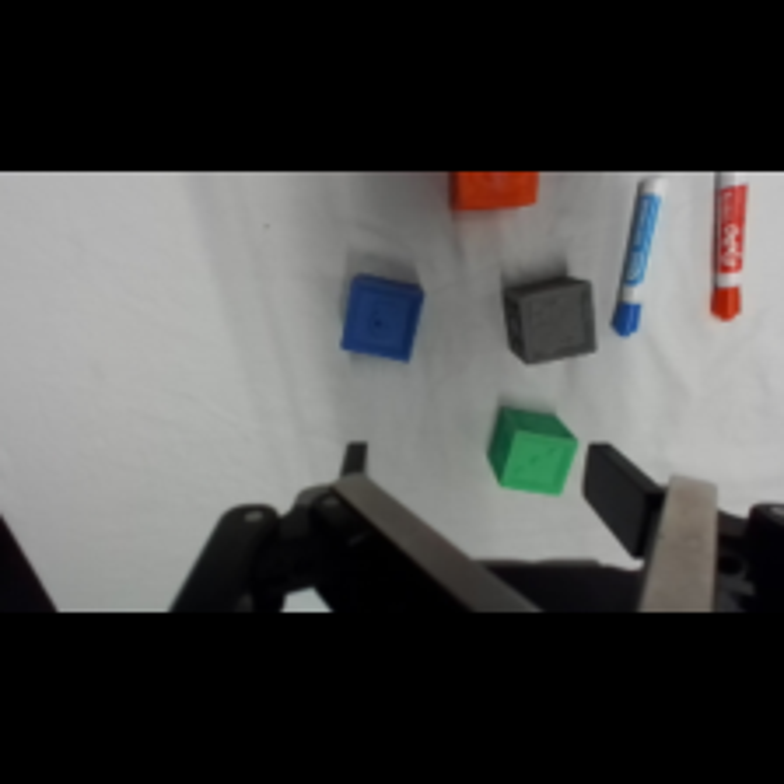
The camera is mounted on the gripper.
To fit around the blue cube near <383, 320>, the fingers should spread 0.05 m.
